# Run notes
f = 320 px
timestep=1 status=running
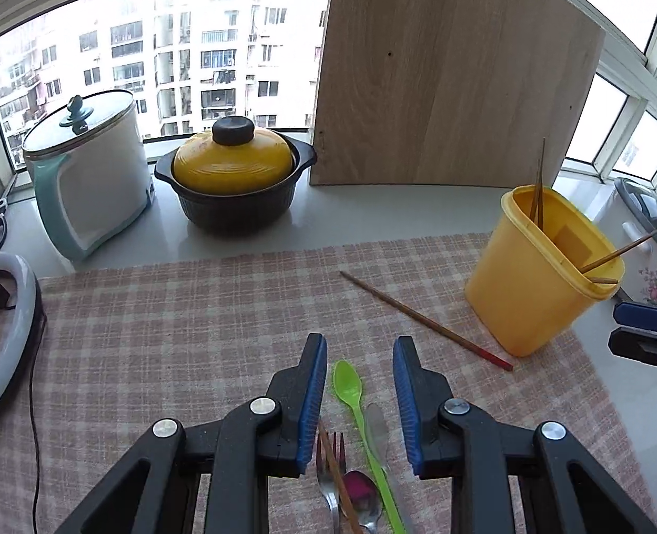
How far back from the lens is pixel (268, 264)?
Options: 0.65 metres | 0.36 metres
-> 0.36 metres
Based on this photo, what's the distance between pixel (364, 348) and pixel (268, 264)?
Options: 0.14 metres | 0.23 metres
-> 0.14 metres
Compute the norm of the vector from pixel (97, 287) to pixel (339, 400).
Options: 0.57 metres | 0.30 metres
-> 0.30 metres
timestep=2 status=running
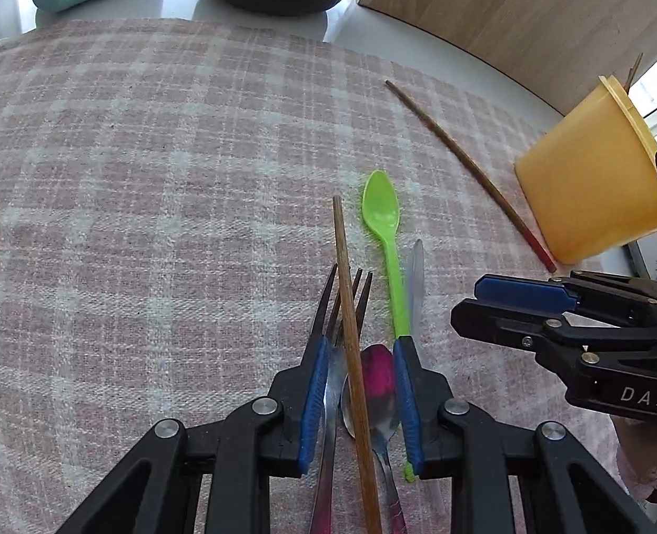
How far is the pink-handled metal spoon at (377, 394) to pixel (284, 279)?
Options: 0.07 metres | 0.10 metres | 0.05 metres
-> 0.07 metres
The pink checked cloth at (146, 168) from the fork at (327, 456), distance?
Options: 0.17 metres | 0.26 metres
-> 0.17 metres
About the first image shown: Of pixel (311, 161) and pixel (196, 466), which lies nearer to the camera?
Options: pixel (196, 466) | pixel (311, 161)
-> pixel (196, 466)
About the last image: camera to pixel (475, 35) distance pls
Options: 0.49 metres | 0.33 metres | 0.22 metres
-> 0.33 metres
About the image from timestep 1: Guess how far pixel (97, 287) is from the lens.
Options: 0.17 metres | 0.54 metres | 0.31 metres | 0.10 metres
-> 0.31 metres
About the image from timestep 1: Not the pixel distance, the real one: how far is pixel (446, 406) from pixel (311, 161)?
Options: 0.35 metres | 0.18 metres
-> 0.35 metres
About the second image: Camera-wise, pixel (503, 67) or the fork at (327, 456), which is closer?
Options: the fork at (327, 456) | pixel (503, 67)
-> the fork at (327, 456)
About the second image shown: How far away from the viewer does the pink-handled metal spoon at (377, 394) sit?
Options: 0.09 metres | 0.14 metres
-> 0.14 metres
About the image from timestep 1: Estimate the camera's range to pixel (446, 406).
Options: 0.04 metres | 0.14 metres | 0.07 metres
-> 0.07 metres
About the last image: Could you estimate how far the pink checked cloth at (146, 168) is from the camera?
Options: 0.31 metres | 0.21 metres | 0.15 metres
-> 0.15 metres
